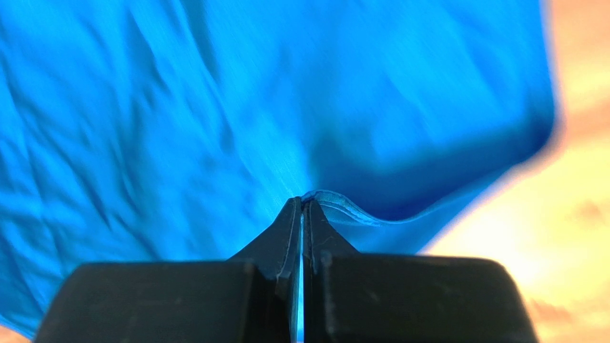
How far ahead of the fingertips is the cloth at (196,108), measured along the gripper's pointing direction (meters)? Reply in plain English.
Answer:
The approach-axis offset between the TCP and the cloth is 0.049 meters.
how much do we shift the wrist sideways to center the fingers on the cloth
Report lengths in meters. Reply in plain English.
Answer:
Compared with the fingertips, the cloth sits off to the side by 0.056 meters to the left.
